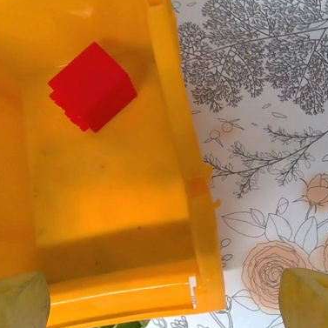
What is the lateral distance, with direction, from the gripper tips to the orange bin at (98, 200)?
4.0 cm left or so.

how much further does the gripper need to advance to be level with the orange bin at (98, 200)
Approximately 11.4 cm.

